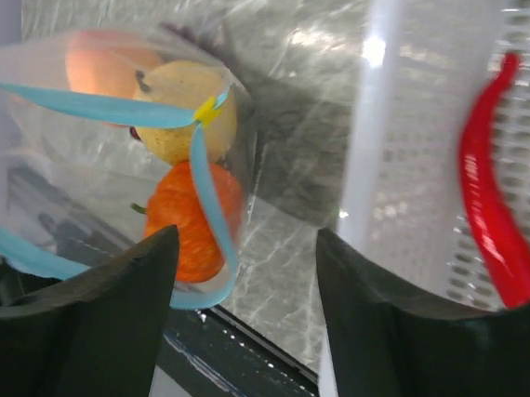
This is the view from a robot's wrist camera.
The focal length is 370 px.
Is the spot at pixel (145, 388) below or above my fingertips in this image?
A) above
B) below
B
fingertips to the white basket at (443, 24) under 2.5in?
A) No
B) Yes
A
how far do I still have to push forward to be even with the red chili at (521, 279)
0.013m
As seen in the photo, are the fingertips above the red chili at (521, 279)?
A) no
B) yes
B
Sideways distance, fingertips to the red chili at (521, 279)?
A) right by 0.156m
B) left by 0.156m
A
